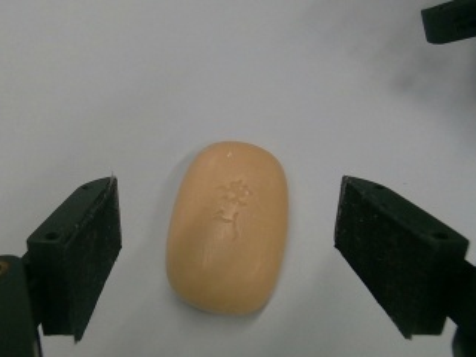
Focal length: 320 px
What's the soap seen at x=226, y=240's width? Roughly 5.7 cm
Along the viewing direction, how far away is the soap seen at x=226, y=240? Roughly 14.9 cm
